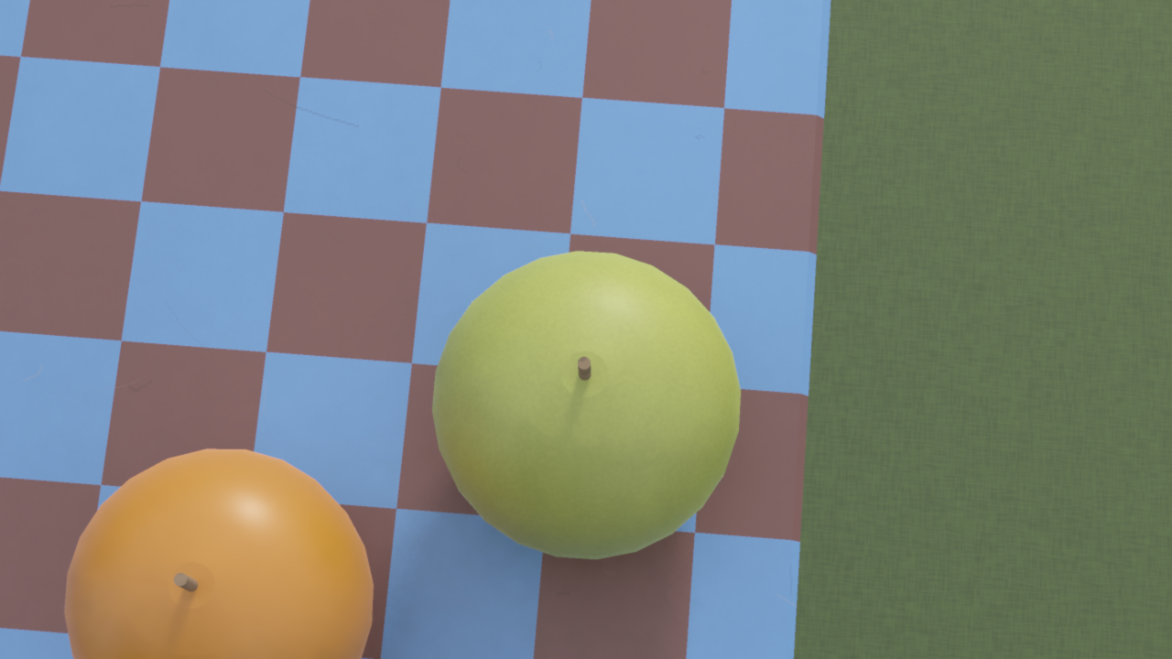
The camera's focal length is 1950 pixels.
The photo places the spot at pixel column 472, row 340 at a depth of 0.39 m.
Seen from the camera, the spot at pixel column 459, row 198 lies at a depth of 0.45 m.
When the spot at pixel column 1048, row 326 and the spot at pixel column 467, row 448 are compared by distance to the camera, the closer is the spot at pixel column 467, row 448.
